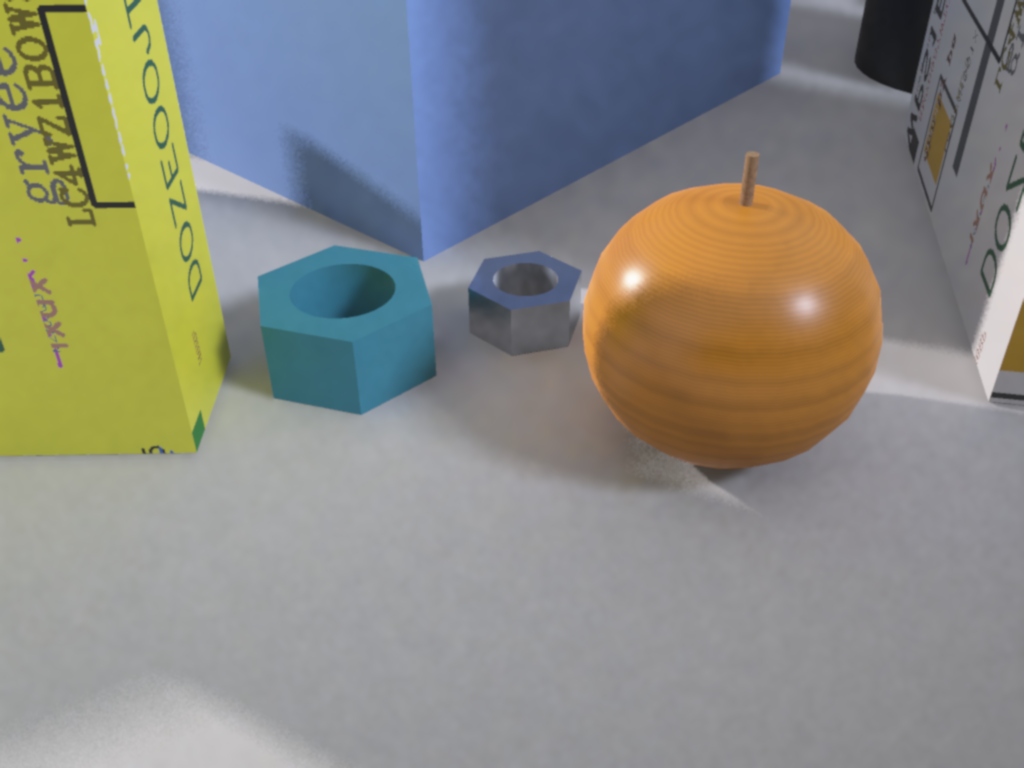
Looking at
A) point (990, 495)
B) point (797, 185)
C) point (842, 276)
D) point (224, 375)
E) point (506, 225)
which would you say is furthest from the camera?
point (797, 185)

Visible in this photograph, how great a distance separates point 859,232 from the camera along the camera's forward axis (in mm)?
302

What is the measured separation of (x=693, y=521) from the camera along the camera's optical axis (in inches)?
8.08

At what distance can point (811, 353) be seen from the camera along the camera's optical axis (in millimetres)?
184

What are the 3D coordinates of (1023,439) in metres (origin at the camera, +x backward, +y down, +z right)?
(-0.225, 0.012, 0.113)

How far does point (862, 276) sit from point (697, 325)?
3.5 centimetres

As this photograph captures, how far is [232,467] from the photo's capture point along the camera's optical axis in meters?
0.219

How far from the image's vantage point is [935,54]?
0.323 meters

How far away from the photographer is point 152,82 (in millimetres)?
197

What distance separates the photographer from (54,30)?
16.8cm

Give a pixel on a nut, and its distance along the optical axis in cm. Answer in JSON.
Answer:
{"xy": [351, 347], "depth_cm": 22.2}

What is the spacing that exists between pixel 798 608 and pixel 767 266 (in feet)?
0.205

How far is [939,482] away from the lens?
214 millimetres

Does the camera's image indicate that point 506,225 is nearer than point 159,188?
No

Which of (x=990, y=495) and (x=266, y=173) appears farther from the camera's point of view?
(x=266, y=173)

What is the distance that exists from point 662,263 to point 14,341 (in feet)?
0.423

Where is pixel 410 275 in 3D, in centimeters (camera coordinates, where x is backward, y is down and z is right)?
(-24.4, -2.6, -2.4)

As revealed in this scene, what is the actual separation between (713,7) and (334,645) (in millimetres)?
266
